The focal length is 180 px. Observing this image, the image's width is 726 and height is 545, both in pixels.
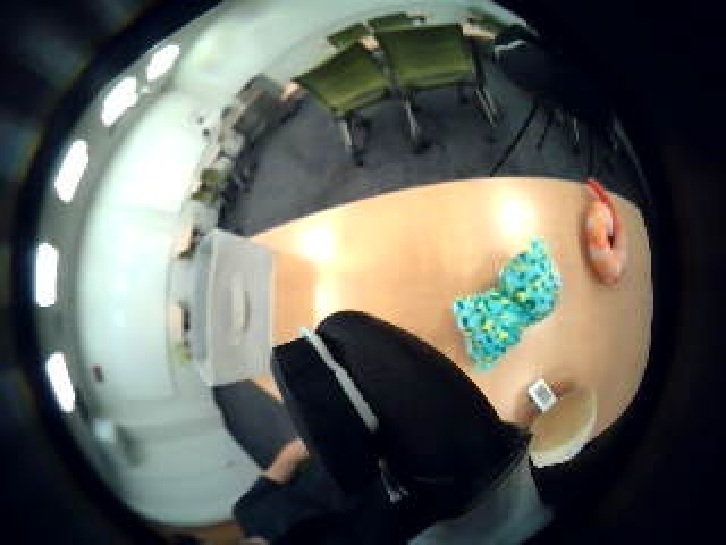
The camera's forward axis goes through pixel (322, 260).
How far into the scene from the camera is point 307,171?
1660 millimetres

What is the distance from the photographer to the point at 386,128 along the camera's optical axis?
117.6cm

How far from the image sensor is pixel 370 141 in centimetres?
124.9

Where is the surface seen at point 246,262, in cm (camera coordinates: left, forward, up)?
(17.8, 38.8, -0.3)

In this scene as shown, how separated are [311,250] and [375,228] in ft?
0.489

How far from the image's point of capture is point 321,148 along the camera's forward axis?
1620mm

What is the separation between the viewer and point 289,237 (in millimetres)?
441

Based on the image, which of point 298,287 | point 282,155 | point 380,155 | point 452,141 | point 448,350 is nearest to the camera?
point 448,350

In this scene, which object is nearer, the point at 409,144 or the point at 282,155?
the point at 409,144

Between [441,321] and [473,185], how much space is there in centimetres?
22.3

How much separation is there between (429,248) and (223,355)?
440 millimetres

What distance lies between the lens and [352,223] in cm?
33.7

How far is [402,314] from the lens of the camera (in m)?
0.259

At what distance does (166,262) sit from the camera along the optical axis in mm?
2047

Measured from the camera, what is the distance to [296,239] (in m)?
0.424

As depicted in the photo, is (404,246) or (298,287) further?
(298,287)

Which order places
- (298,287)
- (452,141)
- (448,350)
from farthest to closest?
1. (452,141)
2. (298,287)
3. (448,350)

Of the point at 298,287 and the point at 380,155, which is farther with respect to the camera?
the point at 380,155

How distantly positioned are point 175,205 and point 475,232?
3345mm

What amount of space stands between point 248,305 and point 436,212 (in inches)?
16.60

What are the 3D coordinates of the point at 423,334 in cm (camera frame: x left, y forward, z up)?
(-15.4, 23.4, -11.4)

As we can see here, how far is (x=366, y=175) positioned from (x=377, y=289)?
1180mm

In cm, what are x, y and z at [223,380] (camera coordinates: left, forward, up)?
(21.3, 29.7, -25.7)
